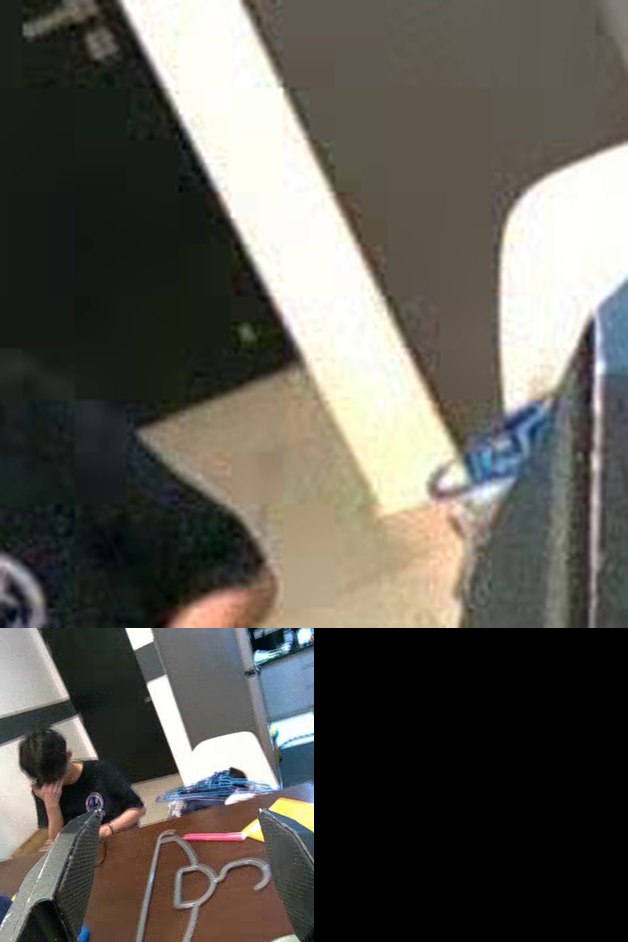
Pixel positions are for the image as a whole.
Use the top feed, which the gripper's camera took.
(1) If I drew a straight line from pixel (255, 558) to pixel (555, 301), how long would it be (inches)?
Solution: 12.1 inches
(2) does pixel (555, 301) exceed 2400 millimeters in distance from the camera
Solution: no
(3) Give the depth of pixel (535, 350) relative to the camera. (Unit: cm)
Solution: 99.5 centimeters
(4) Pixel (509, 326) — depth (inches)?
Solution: 39.6 inches
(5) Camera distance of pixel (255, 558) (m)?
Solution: 1.091 meters
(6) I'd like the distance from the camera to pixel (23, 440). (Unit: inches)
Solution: 40.3 inches
